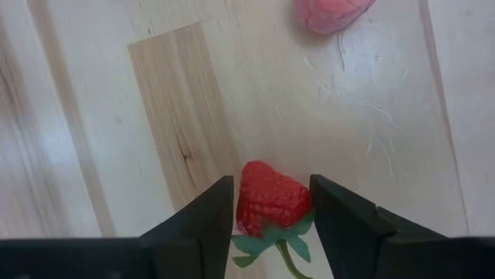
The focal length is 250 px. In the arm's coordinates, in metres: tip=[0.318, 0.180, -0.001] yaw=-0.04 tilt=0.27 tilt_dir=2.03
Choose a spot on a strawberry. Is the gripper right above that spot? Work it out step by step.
Strawberry: at (266, 199)
Where the gripper would land: (273, 183)
Offset right in the image ≈ -0.002 m
Offset up in the image ≈ -0.003 m
Image right, in the arm's axes = (cos(yaw), sin(yaw)) = (cos(-0.04), sin(-0.04)) = (0.999, -0.040)
Image up, in the arm's axes = (-sin(yaw), cos(yaw)) = (0.040, 0.999)
Move = offset right × image right + offset up × image up = -0.002 × (0.999, -0.040) + (-0.003) × (0.040, 0.999) = (-0.002, -0.003) m
Target = tip + move = (0.318, 0.180) + (-0.002, -0.003) = (0.316, 0.177) m
Length of the move = √((-0.002)² + (-0.003)²) = 0.004 m
Lined up (within 0.02 m)? 0.004 < 0.02, so yes
